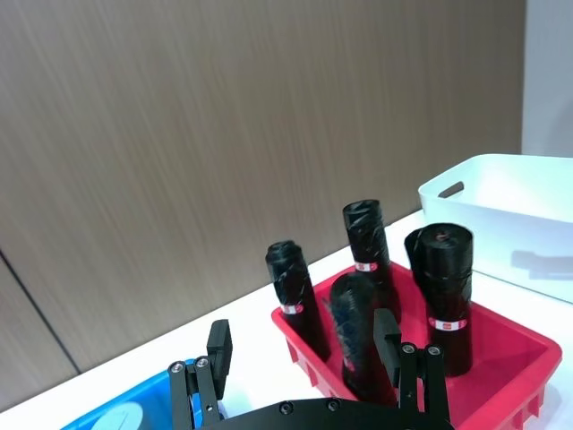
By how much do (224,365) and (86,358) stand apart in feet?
1.56

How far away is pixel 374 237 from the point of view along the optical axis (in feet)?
1.39

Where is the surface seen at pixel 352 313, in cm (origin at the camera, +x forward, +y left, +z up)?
(28.3, -5.2, -8.3)

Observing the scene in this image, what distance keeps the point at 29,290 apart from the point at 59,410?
0.547ft

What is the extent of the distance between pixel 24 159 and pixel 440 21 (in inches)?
27.69

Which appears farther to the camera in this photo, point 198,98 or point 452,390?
point 198,98

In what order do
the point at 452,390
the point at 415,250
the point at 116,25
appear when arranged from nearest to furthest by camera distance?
the point at 415,250 → the point at 452,390 → the point at 116,25

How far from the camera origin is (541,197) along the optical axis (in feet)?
1.87

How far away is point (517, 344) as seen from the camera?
329 mm

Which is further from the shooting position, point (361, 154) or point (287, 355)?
point (361, 154)

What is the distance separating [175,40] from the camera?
0.47m

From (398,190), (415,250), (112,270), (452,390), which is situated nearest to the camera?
(415,250)

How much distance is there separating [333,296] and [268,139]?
0.34m

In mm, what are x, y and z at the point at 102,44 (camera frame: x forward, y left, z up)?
(440, 234, 209)

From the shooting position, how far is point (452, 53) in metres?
0.68

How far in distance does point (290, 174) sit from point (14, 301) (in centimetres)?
43.2

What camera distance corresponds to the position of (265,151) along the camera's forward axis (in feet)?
1.86

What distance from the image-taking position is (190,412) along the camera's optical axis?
0.14 metres

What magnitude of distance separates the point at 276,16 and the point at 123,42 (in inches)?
8.62

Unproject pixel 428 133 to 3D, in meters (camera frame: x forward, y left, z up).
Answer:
(0.701, -0.280, 0.152)

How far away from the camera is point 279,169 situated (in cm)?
58.6

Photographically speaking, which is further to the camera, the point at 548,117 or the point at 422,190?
the point at 548,117

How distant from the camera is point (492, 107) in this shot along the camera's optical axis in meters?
0.76
